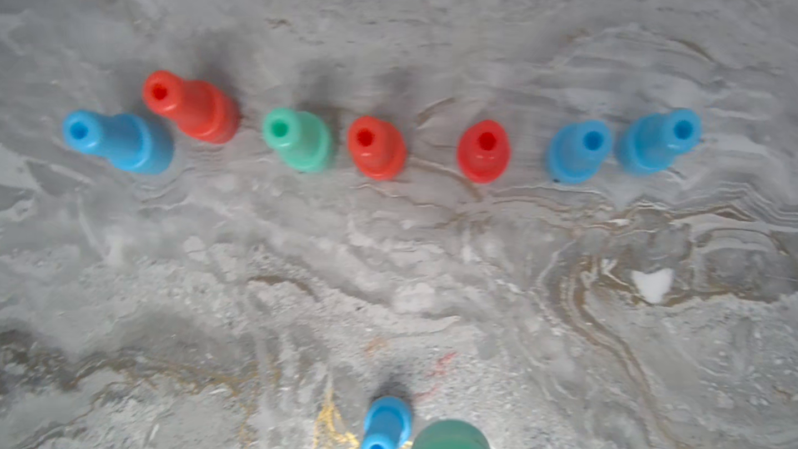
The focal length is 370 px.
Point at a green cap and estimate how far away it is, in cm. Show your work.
Pixel: (297, 136)
Opposite edges: (281, 157), (320, 118)
Apparent size = √((320 - 281)² + (157 - 118)²) = 55 px
True size ≈ 2.6 cm
Distance from the camera = focal length · true size / apparent size = 370 · 2.6 / 55 = 17.5 cm
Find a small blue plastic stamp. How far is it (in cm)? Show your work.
Pixel: (131, 140)
Opposite edges: (111, 163), (125, 114)
Apparent size = √((125 - 111)² + (163 - 114)²) = 51 px
True size ≈ 2.3 cm
Distance from the camera = focal length · true size / apparent size = 370 · 2.3 / 51 = 16.7 cm
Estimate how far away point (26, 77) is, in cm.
19.8
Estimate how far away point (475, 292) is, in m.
0.205
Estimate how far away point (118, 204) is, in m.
0.204
